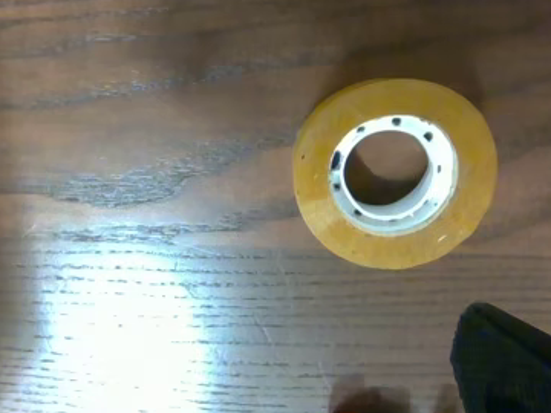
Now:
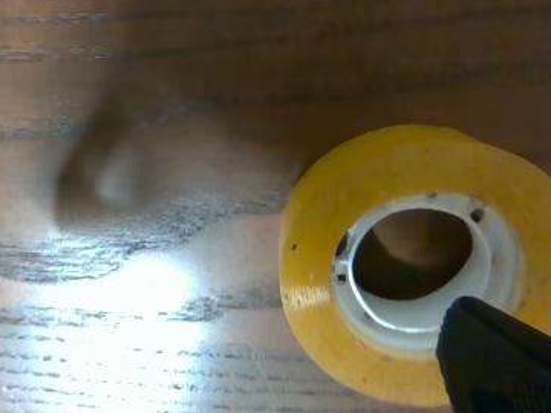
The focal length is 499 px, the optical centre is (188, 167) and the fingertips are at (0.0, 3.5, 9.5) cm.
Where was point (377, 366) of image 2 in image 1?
[362, 241]
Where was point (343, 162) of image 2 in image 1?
[334, 98]
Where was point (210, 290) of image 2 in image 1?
[242, 206]
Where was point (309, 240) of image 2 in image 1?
[313, 151]
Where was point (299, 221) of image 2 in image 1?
[305, 140]
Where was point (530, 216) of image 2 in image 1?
[459, 128]
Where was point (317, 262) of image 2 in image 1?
[319, 165]
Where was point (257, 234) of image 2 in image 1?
[276, 162]
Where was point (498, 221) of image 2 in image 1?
[440, 135]
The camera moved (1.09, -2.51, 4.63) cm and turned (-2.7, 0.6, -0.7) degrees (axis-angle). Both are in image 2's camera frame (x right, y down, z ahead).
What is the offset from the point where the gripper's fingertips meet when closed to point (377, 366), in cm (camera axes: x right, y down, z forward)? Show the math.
Same point in image 1: (362, 241)
Lens distortion: small
Without the rotation = (362, 241) rotated by (2.7, -0.6, 0.7) degrees = (354, 219)
Parallax in y = 219 - 366 = -147 px
Pixels from centre = 219 - 167 = 52 px
Depth = (focal length * move down - pixels from centre * move ahead) / parallax = (499 * (-2.51) - 52 * 4.63) / (-147) = (-1252.49 - 240.76) / (-147) = -1493.25 / (-147) = 10.2 cm
Right of the camera = (x - centre x) * depth / focal length = (377 - 188) * 10.2 / 499 = 3.9 cm
Down from the camera = (y - centre y) * depth / focal length = (366 - 167) * 10.2 / 499 = 4.1 cm
From the fingertips = (right, down, depth) - fingertips = (3.9, 4.1, 10.2) - (0.0, 3.5, 9.5) = (3.9, 0.6, 0.7) cm
Would the fingertips close on that exact spot? maybe
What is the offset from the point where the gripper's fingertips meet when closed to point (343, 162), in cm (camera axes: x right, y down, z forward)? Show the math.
Same point in image 1: (334, 98)
Lens distortion: small
Without the rotation = (334, 98) rotated by (2.7, -0.6, 0.7) degrees = (330, 76)
Parallax in y = 76 - 162 = -86 px
Pixels from centre = 76 - 167 = -91 px
Depth = (focal length * move down - pixels from centre * move ahead) / parallax = (499 * (-2.51) - (-91) * 4.63) / (-86) = (-1252.49 - (-421.33)) / (-86) = -831.16 / (-86) = 9.7 cm
Right of the camera = (x - centre x) * depth / focal length = (343 - 188) * 9.7 / 499 = 3.0 cm
Down from the camera = (y - centre y) * depth / focal length = (162 - 167) * 9.7 / 499 = -0.1 cm
From the fingertips = (right, down, depth) - fingertips = (3.0, -0.1, 9.7) - (0.0, 3.5, 9.5) = (3.0, -3.6, 0.2) cm
Would the fingertips close on that exact spot? no
